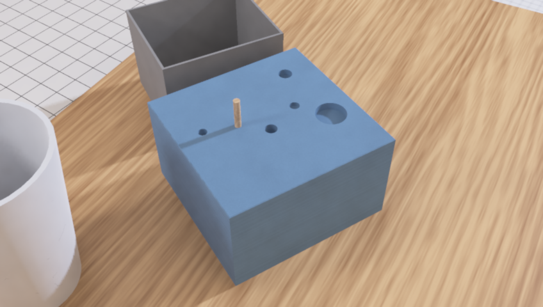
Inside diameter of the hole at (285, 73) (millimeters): 9
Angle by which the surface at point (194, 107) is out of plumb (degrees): 90
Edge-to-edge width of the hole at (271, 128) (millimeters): 8
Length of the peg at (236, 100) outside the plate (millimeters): 20
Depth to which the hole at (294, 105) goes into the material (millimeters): 3
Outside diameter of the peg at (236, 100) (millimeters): 4
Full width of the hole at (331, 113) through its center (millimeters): 20
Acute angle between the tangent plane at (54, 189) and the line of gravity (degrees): 7
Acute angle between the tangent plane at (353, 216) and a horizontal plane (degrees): 90
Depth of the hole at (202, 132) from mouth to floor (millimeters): 4
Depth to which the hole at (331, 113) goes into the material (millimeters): 6
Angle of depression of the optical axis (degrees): 46
